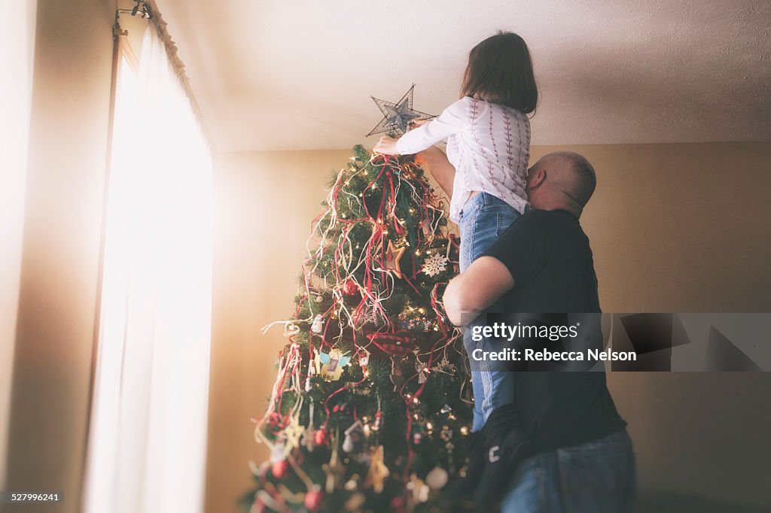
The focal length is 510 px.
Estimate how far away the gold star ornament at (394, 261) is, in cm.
159.3
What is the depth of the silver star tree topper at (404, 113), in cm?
187.3
